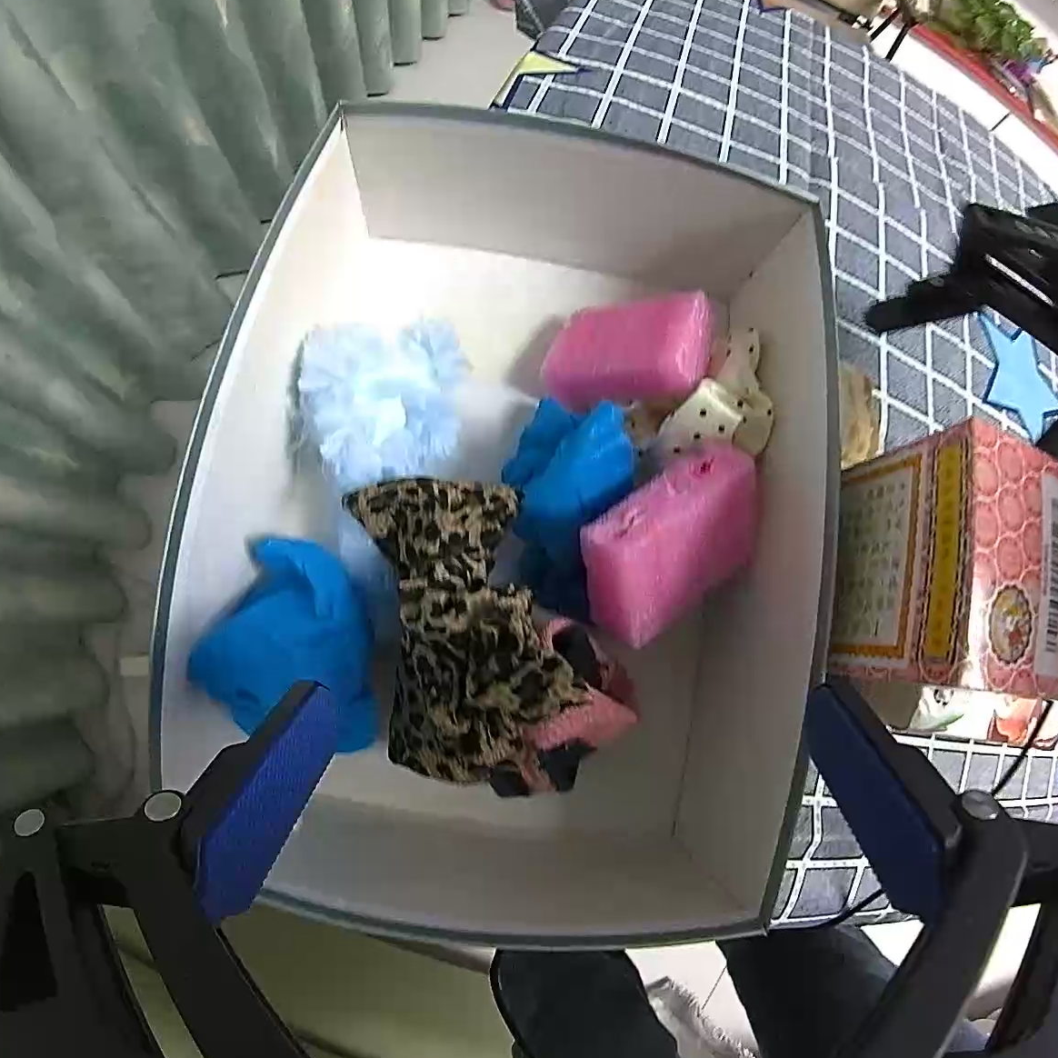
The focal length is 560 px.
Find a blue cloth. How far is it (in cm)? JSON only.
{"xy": [299, 626], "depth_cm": 16.6}
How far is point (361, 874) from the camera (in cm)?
15.5
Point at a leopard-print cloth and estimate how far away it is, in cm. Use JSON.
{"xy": [475, 671], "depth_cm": 15.2}
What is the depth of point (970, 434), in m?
0.128
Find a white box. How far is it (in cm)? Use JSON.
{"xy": [501, 224], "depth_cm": 24.1}
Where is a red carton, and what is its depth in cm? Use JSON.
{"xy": [965, 532], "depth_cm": 12.4}
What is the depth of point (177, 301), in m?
0.604
